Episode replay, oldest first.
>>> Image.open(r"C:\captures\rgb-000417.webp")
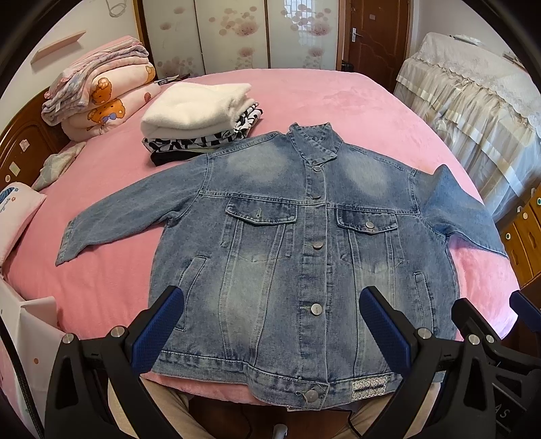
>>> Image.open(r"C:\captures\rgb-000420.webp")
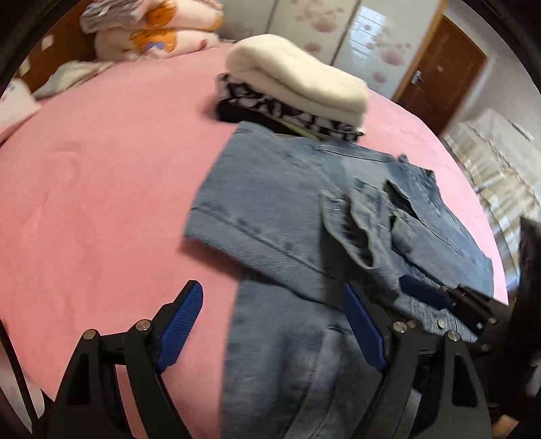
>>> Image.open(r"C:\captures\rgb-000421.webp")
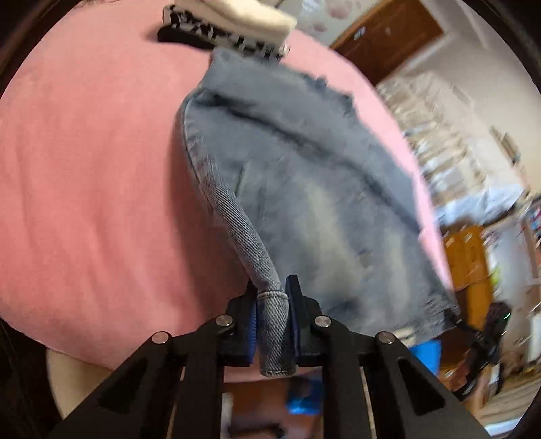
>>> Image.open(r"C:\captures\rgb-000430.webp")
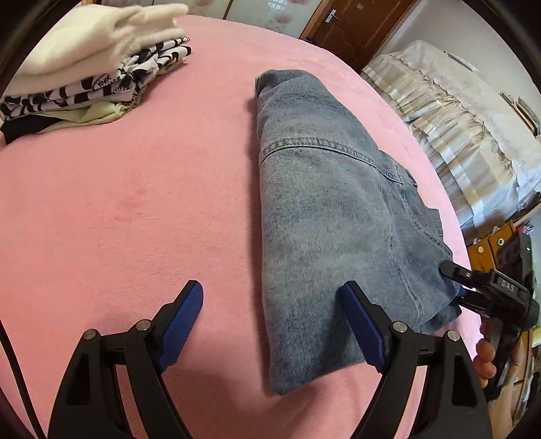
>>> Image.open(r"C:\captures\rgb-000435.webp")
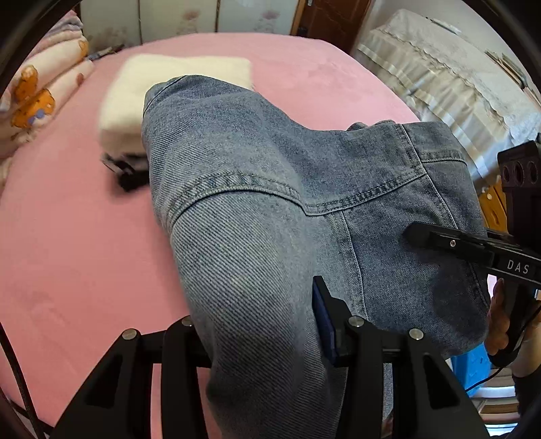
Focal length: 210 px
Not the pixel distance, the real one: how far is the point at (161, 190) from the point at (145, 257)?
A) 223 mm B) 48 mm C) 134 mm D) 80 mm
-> A)
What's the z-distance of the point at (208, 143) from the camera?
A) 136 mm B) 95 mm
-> B)
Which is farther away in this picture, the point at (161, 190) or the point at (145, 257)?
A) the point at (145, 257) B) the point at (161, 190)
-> A)
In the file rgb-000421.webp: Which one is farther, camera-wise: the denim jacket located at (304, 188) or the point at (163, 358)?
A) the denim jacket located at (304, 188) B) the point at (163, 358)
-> A)
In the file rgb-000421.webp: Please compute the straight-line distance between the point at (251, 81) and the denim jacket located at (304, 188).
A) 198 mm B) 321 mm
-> A)
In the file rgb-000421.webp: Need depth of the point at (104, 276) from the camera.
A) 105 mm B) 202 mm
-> A)
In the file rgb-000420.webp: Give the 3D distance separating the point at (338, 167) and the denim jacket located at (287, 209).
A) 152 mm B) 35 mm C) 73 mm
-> A)
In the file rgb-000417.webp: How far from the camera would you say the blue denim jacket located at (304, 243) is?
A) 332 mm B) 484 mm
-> A)
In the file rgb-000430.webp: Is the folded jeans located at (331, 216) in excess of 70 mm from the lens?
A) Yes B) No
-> A)
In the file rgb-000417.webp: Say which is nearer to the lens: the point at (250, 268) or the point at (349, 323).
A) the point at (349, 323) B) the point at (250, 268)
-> A)
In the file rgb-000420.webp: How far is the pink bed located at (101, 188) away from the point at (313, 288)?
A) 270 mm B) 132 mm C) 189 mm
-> A)
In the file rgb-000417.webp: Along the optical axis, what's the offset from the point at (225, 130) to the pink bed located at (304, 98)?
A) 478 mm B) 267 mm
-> B)
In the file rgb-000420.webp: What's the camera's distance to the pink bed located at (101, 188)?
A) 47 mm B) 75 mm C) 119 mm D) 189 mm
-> D)
